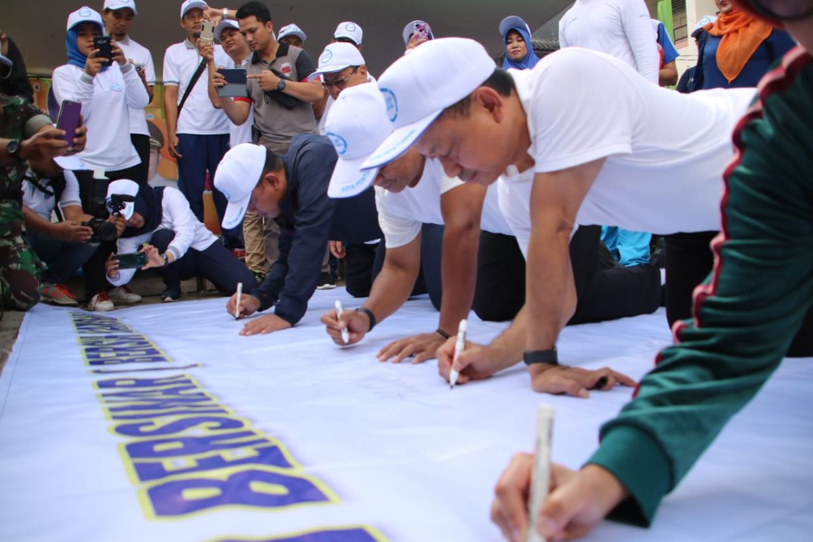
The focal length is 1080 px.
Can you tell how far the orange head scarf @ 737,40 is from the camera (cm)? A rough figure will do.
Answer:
439
